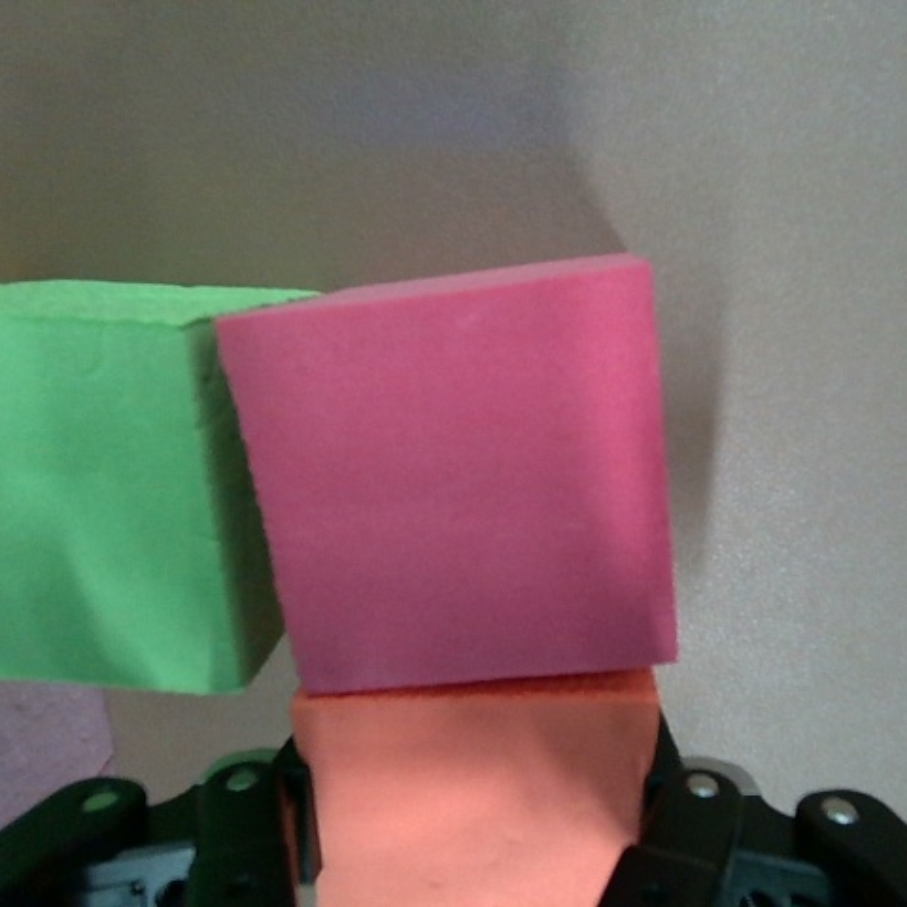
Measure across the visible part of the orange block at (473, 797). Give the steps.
Physical span ≈ 5.3 cm
Edges: (318, 809), (640, 786)
Span in the image = √((640 - 318)² + (809 - 786)²) = 323 px
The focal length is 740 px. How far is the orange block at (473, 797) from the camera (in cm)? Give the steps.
Depth = focal length · physical span / span in the image = 740 · 5.3 / 323 = 12.1 cm
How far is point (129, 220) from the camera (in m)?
0.15
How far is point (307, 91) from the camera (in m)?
0.14
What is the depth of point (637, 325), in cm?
9.6
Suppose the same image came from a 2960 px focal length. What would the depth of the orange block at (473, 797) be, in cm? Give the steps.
Depth = focal length · physical span / span in the image = 2960 · 5.3 / 323 = 48.6 cm
